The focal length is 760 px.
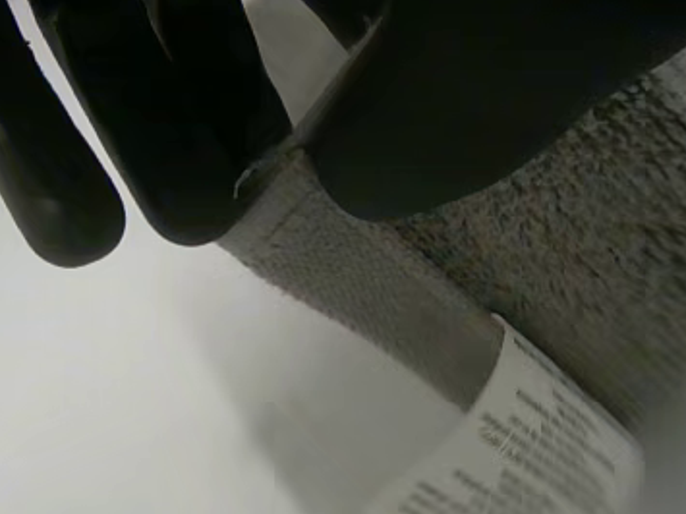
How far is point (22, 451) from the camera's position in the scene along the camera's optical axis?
0.323m

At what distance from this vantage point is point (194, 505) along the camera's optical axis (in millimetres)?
262

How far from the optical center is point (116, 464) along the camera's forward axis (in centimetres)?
29.0

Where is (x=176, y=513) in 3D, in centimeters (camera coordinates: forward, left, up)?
(26.4, 5.9, -9.0)

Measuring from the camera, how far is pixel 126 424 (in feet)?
0.976

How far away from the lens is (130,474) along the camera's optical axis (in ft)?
0.929

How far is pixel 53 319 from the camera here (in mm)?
358

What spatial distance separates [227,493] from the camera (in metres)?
0.257

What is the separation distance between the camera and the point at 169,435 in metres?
0.283

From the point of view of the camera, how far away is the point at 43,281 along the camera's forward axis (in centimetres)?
37.8
